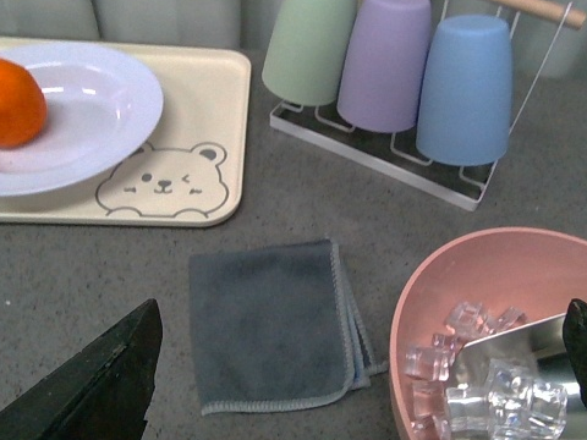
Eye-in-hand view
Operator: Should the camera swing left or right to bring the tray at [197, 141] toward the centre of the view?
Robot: Left
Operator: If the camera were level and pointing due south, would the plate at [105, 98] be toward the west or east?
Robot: East
